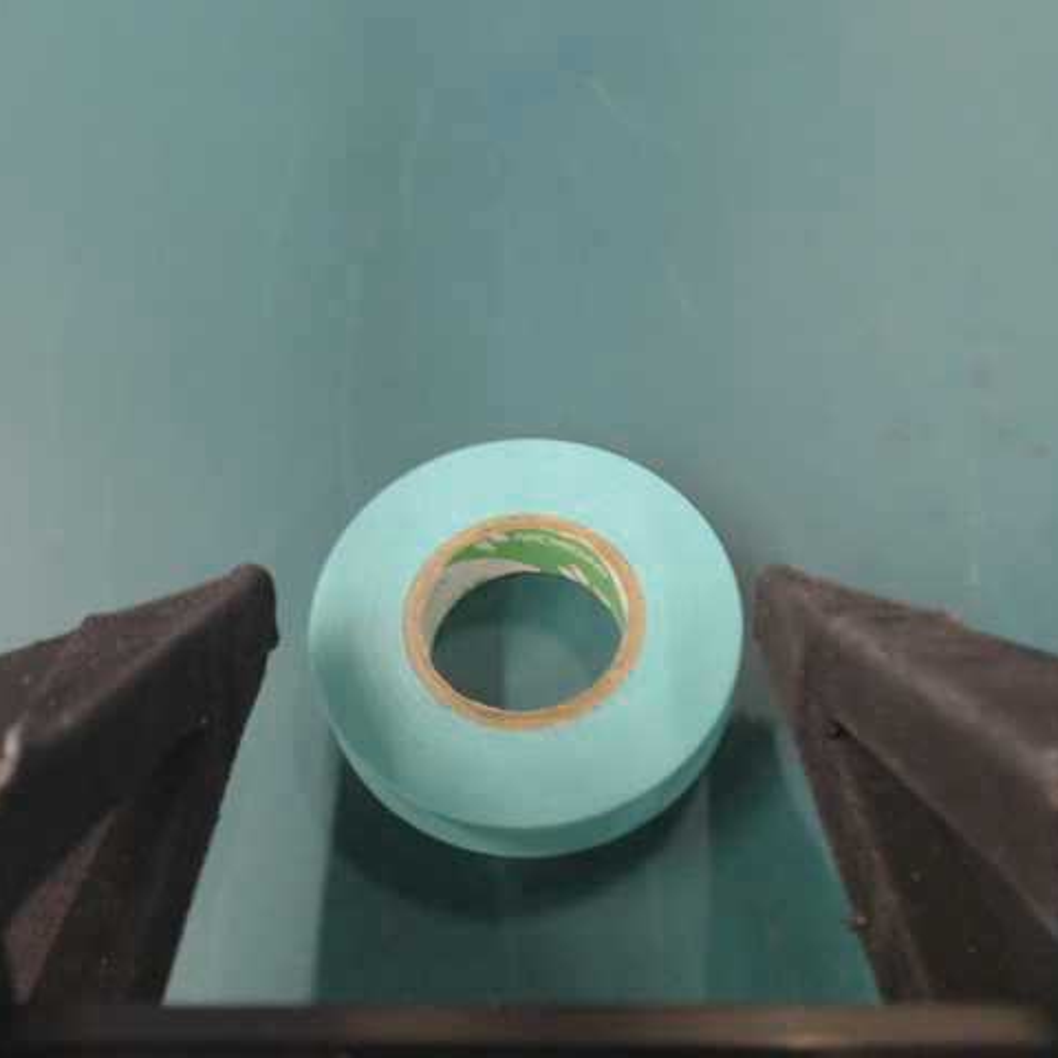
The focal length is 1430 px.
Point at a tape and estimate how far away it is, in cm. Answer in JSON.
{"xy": [554, 781], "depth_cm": 16.4}
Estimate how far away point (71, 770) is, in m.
0.099
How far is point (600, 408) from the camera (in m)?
0.205
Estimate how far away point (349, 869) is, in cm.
17.4
